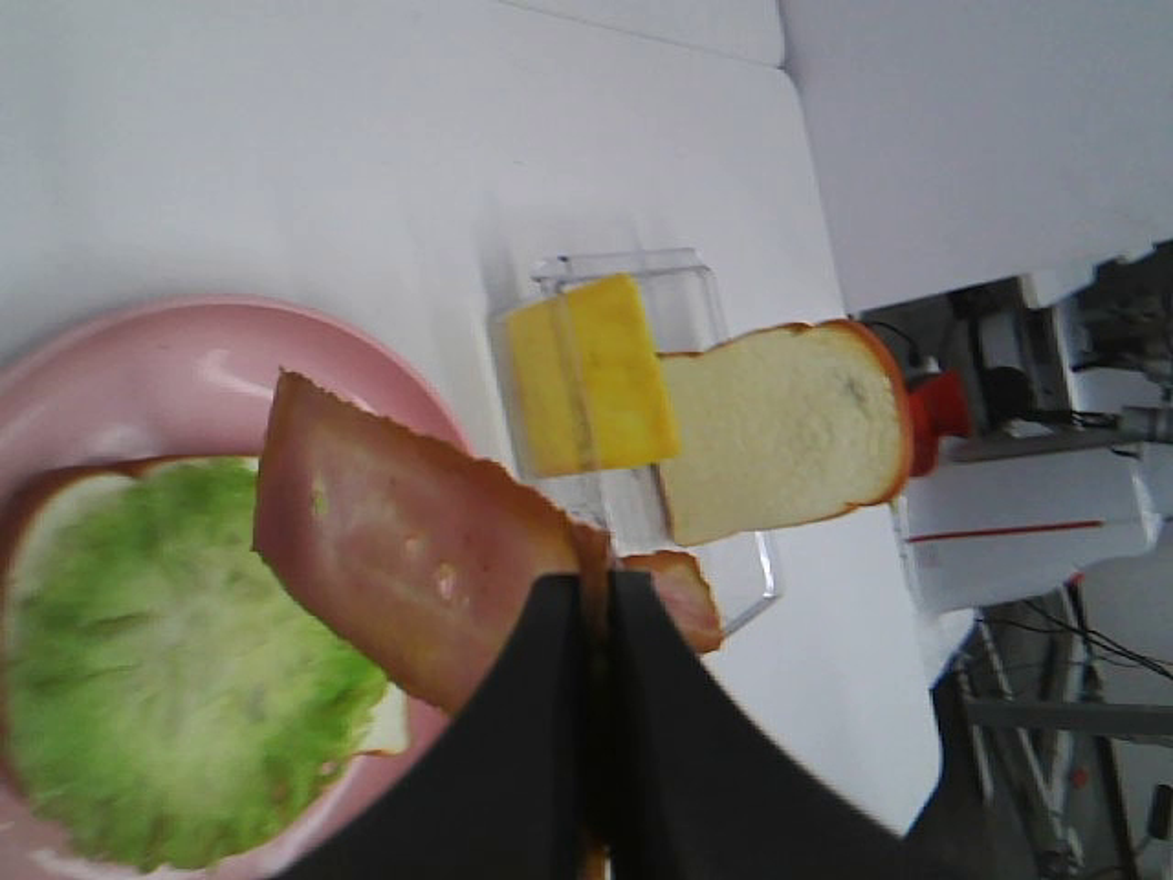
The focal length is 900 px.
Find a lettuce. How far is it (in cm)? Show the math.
Location: (167, 679)
Endpoints: (54, 492), (271, 839)
Apparent span = √((271 − 54)² + (839 − 492)²) = 409 px
Physical span ≈ 12.2 cm
Distance = focal length × physical span ÷ apparent span = 900 × 12.2 ÷ 409 = 26.8 cm
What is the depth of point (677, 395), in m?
0.487
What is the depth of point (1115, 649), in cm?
329.8
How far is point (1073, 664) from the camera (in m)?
3.275
